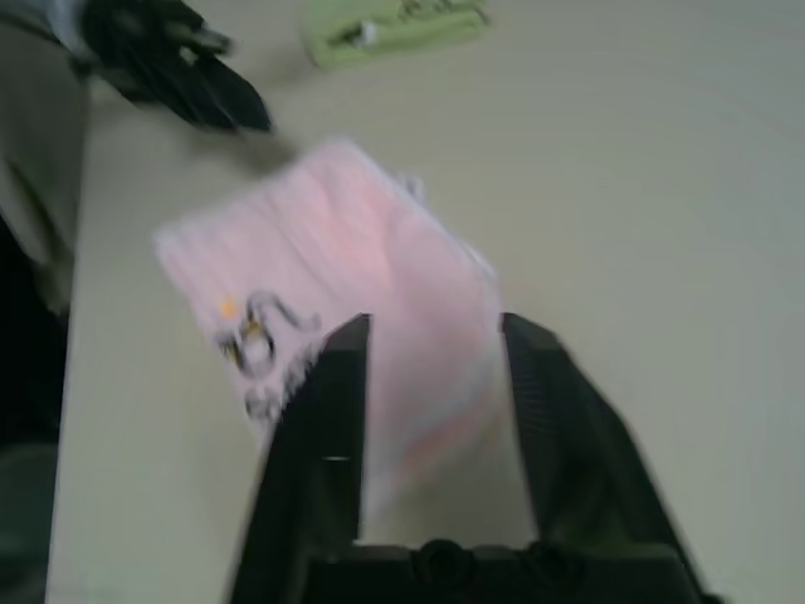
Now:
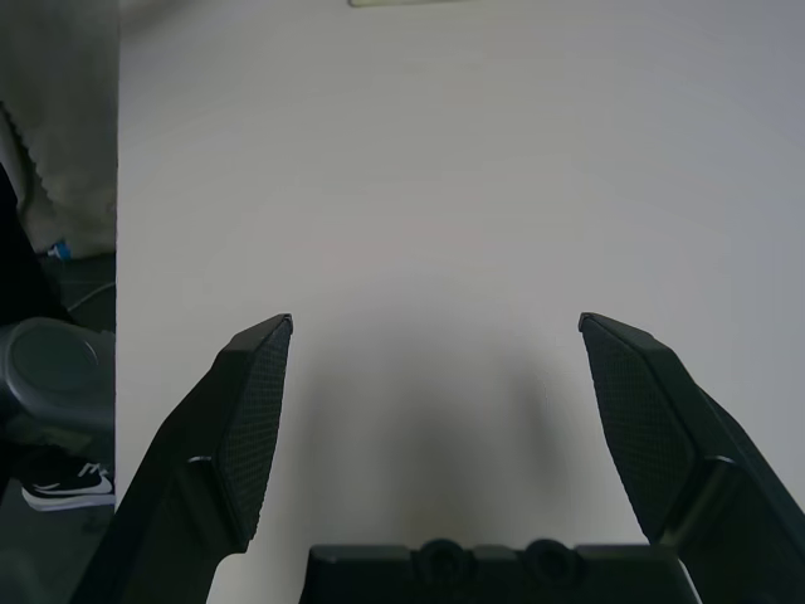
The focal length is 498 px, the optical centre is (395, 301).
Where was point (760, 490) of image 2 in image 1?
on the gripper
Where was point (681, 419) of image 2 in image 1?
on the gripper
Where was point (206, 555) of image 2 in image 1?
on the gripper
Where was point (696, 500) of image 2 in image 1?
on the gripper
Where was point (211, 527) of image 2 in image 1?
on the gripper
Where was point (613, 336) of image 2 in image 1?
on the gripper
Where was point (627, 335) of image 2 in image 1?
on the gripper
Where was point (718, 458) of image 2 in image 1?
on the gripper
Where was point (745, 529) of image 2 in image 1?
on the gripper
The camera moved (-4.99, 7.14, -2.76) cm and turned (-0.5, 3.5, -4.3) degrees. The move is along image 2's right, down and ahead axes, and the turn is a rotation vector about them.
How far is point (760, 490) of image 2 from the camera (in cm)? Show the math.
Same point in image 1: it moves with the camera, so can't triangulate
Estimated depth ≈ 7.0 cm
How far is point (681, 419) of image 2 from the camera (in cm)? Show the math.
Same point in image 1: it moves with the camera, so can't triangulate
Estimated depth ≈ 8.2 cm
